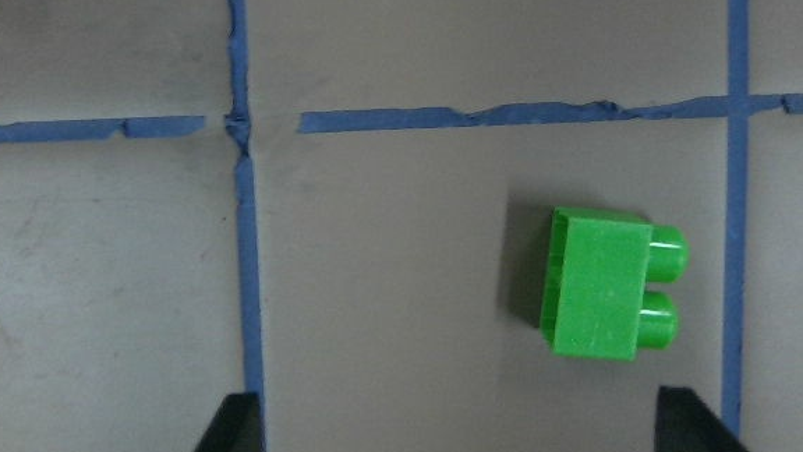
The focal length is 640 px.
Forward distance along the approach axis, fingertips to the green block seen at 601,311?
12.7 cm.

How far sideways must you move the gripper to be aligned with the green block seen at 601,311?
7.4 cm right.

